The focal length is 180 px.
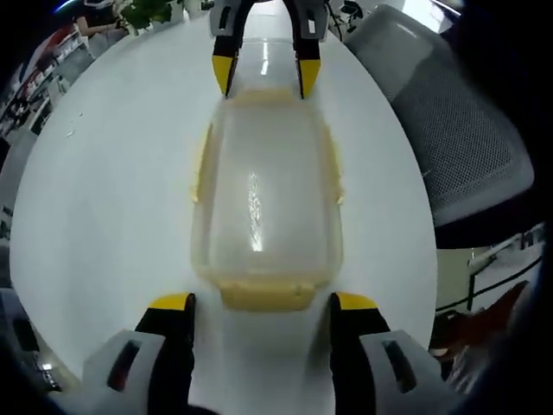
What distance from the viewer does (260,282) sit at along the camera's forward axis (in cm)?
12.1

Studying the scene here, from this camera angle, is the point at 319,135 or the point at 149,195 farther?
the point at 319,135

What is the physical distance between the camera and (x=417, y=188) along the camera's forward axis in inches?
5.96

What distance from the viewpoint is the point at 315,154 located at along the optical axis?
15.6 cm

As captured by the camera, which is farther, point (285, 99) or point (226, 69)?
point (285, 99)

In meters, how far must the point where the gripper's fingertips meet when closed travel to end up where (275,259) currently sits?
0.016

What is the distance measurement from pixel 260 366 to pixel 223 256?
0.094 meters

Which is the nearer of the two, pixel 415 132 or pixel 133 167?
pixel 133 167

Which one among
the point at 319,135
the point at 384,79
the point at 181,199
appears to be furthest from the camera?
the point at 384,79

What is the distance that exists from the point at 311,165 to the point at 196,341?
0.572 ft

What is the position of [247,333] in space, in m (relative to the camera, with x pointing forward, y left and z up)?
(0.112, 0.017, -0.091)

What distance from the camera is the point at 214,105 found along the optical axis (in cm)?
17.5

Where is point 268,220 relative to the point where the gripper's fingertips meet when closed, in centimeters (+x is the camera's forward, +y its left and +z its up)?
(1.3, 0.0, 4.2)

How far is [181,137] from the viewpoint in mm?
160

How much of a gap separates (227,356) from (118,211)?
0.165 m

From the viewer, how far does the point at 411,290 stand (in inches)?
4.74

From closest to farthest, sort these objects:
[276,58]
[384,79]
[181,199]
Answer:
1. [181,199]
2. [276,58]
3. [384,79]

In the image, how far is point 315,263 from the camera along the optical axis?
0.422ft

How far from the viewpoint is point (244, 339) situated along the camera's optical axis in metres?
0.110

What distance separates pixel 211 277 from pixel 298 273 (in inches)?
2.52

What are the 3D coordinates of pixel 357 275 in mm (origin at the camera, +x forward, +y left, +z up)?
(126, -68, -52)

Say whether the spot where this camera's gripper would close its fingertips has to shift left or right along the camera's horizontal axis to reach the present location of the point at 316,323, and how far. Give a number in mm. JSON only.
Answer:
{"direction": "right", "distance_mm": 37}

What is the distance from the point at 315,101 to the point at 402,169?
0.123 metres

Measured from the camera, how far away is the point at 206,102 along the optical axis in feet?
0.579

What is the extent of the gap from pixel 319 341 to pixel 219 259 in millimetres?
100

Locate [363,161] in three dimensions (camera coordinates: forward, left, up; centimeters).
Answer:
(15.7, -8.9, 4.6)

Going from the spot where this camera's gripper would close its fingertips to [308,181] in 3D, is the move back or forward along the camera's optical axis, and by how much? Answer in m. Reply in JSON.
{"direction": "forward", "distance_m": 0.023}
